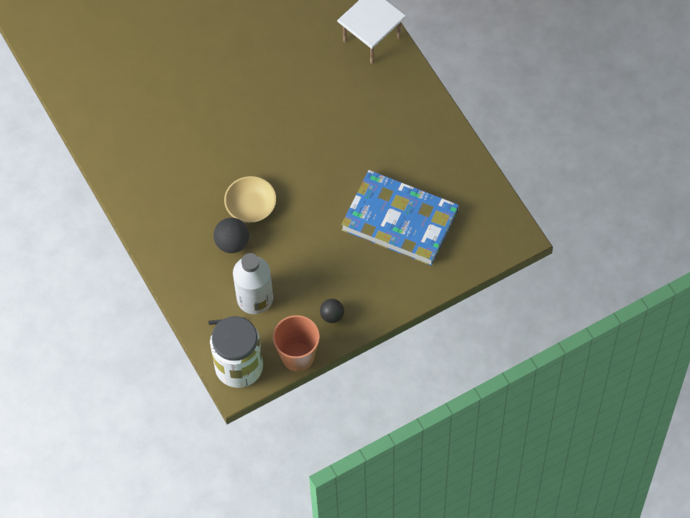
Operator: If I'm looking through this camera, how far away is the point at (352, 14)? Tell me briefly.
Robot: Maybe 3.99 meters.
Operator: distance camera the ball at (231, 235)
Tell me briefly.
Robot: Approximately 3.82 meters.
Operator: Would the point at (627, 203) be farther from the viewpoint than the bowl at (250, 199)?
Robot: yes
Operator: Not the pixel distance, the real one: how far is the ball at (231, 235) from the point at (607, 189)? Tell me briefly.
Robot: Estimated: 1.28 meters.
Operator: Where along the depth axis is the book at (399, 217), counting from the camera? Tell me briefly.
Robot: About 3.87 meters from the camera.
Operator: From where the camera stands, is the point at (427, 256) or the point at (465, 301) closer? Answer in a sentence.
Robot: That's the point at (427, 256).
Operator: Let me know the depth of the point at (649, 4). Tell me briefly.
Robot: Close to 5.02 meters.
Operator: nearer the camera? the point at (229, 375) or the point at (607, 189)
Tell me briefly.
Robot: Looks like the point at (229, 375).
